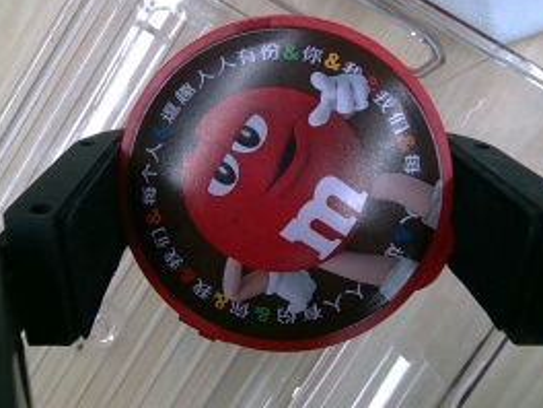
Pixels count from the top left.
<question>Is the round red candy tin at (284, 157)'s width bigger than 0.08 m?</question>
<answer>nope</answer>
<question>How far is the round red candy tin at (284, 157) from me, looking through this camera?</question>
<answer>77 mm</answer>
